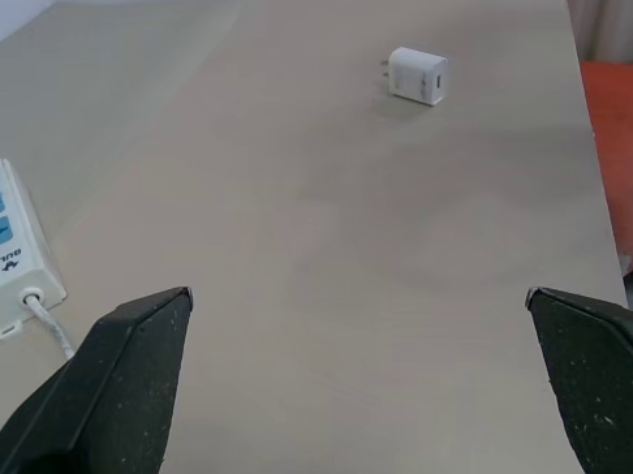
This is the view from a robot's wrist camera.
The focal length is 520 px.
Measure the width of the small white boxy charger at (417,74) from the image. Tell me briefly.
About 5.2 cm.
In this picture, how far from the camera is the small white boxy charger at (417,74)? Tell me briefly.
42.1 cm.
